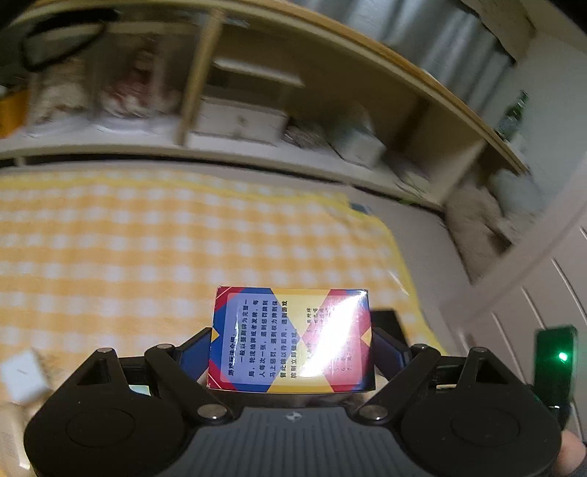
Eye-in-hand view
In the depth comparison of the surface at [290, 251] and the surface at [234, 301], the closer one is the surface at [234, 301].
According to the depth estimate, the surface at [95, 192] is 279 mm from the camera.
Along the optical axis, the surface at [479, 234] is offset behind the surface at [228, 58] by 223 mm.
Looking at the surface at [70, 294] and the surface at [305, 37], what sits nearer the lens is the surface at [70, 294].
